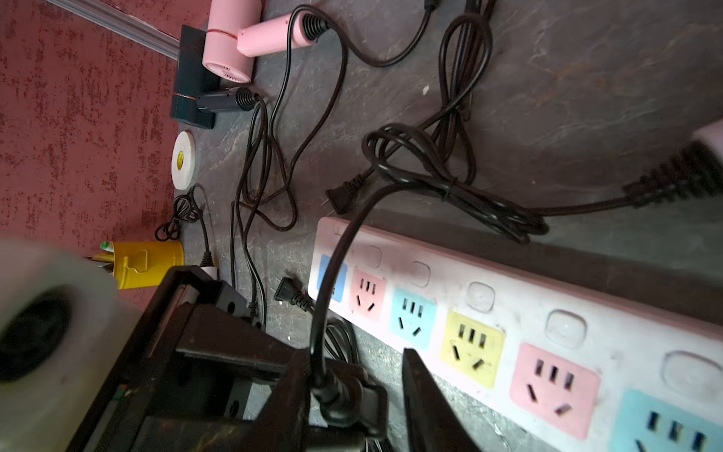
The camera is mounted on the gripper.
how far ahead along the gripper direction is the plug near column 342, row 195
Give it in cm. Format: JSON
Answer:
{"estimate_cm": 18}
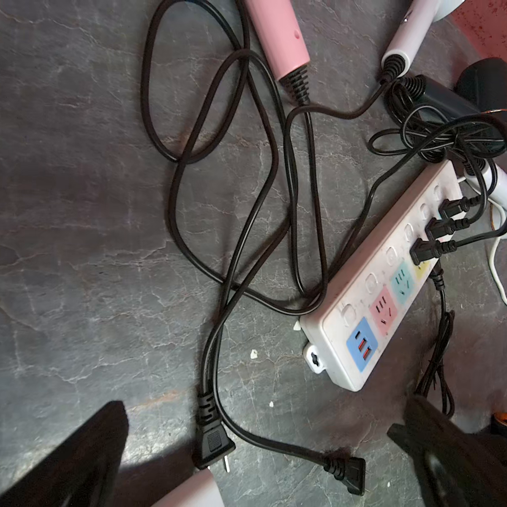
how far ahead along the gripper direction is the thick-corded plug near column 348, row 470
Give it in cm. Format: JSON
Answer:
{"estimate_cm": 9}
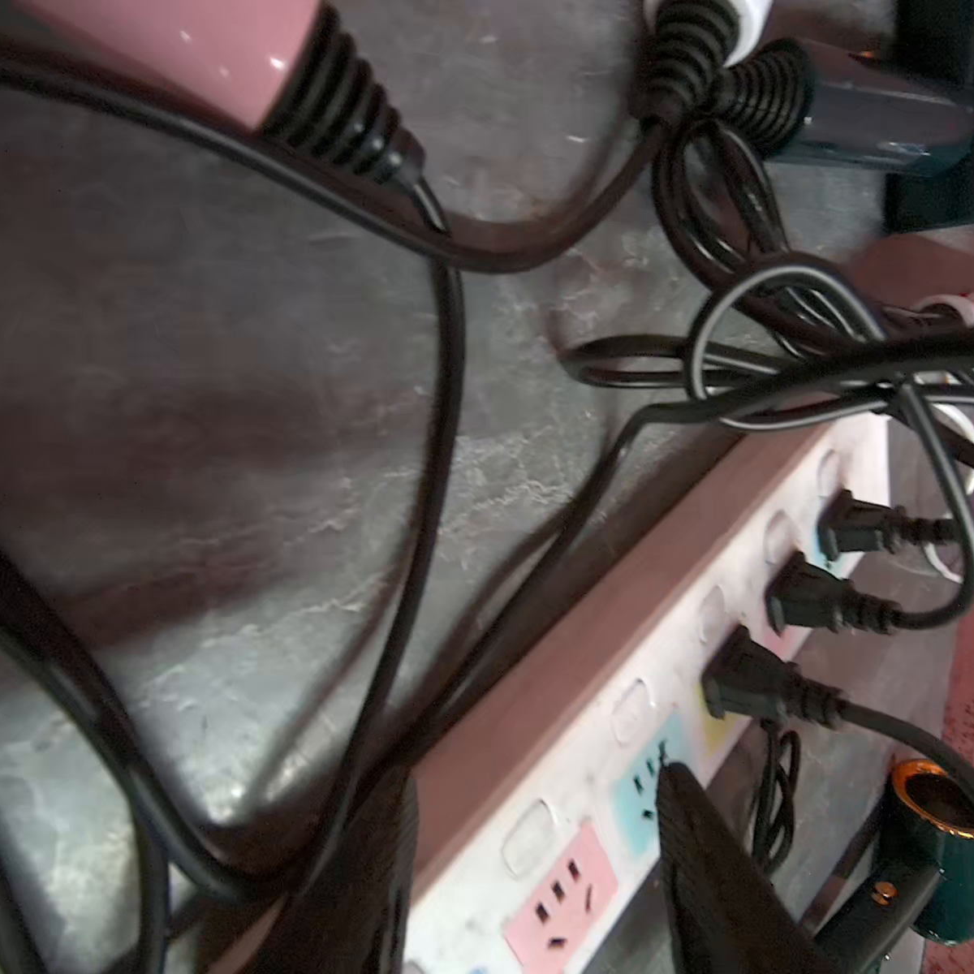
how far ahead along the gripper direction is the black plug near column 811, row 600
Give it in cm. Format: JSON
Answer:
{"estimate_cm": 9}
